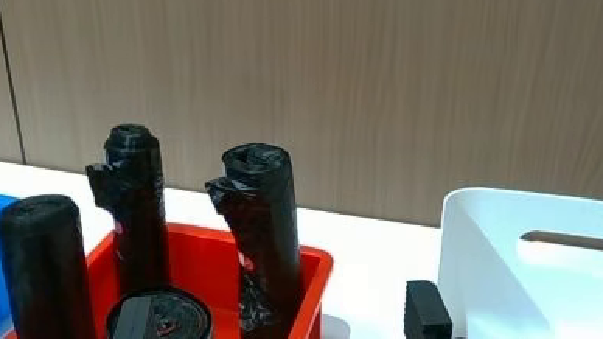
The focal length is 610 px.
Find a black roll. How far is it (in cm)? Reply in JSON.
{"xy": [39, 232], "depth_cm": 32.5}
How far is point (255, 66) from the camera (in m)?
0.630
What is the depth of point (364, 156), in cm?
63.1
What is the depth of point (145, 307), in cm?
15.1
